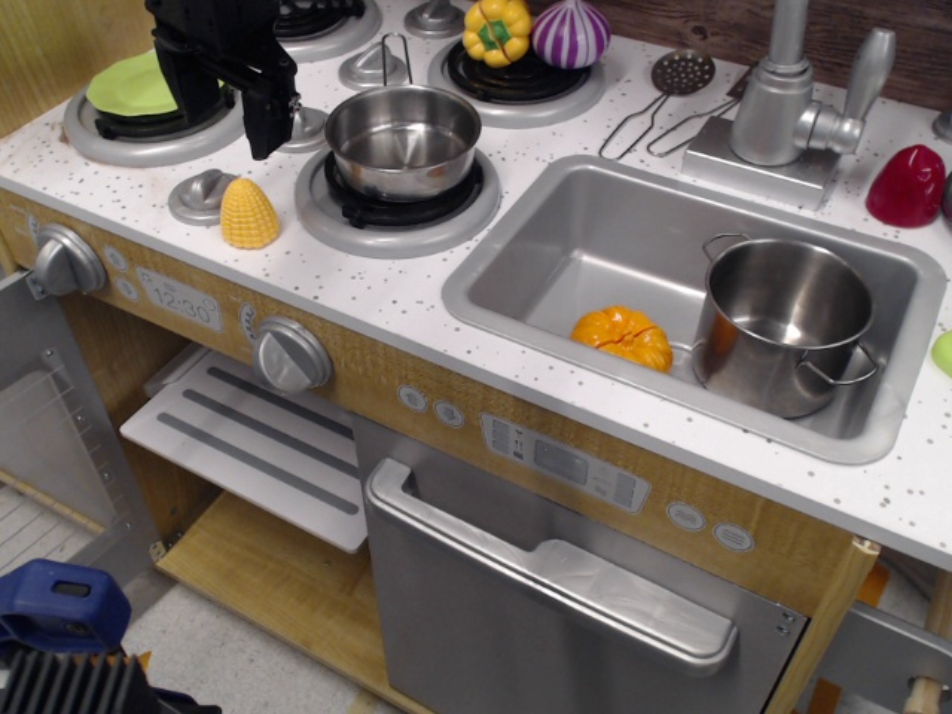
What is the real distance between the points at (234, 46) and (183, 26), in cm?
3.4
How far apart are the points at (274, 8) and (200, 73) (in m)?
0.067
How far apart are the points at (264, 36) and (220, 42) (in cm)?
2.6
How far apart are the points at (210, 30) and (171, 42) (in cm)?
4.6
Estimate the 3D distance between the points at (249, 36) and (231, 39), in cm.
1.4
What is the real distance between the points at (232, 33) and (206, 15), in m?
0.016
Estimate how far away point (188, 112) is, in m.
0.538
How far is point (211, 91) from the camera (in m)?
0.546
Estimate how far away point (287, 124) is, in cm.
52.5
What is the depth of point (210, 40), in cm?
47.9
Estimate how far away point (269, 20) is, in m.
0.497
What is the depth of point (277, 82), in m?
0.488
